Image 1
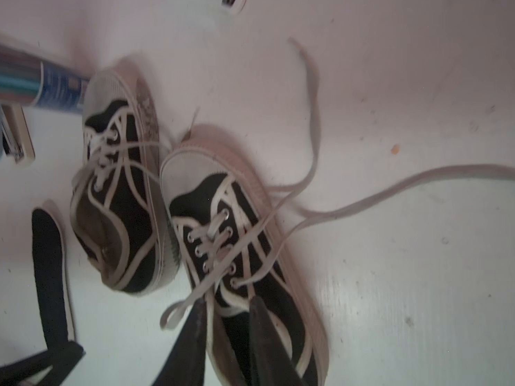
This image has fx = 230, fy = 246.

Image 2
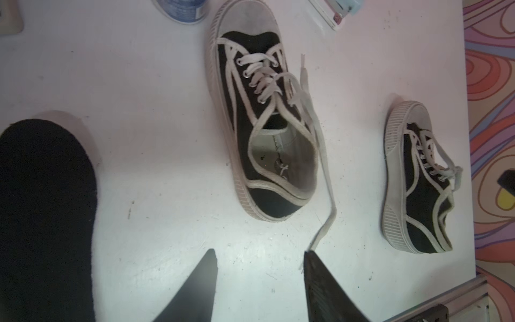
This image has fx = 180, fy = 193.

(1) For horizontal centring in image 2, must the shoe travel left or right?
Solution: Left
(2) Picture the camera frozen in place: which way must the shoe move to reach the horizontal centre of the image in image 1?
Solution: Right
